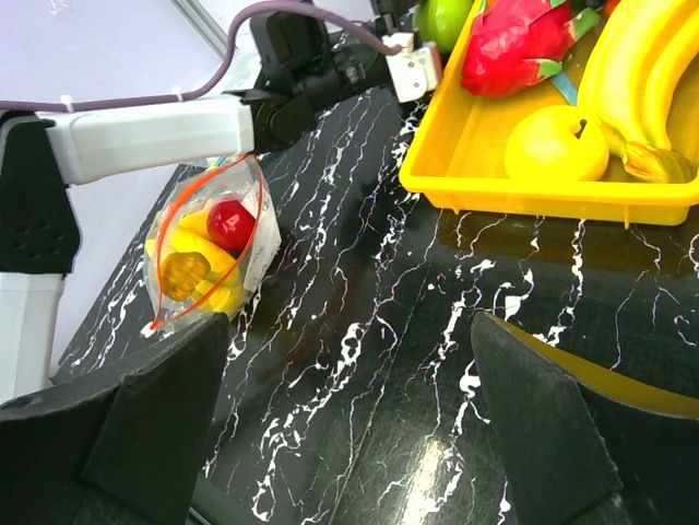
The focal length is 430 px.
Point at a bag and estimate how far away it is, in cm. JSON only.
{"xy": [212, 240], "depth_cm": 55.3}
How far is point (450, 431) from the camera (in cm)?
34.7
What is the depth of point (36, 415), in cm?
6.3
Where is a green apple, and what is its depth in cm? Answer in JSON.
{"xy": [440, 19], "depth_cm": 50.4}
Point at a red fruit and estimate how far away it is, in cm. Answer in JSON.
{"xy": [229, 223], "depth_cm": 53.4}
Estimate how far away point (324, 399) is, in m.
0.42
